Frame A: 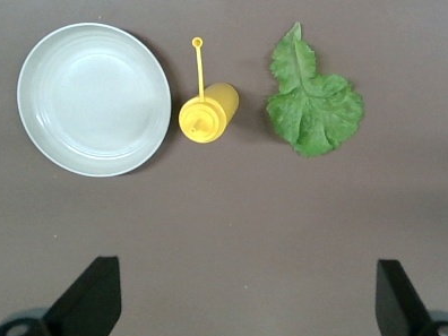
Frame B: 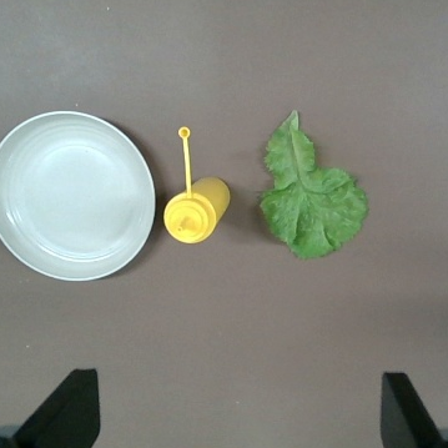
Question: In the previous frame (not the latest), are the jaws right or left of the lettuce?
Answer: left

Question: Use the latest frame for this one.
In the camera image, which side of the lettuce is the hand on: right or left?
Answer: left

